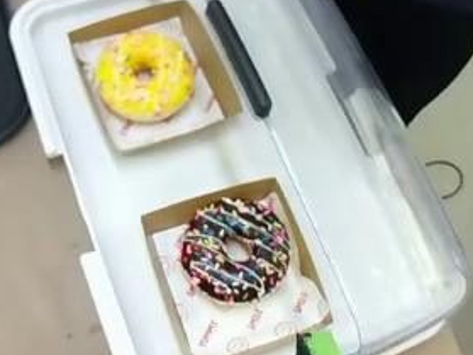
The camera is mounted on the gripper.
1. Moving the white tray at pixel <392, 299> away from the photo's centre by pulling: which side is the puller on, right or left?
right
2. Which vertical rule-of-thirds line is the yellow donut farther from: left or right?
right
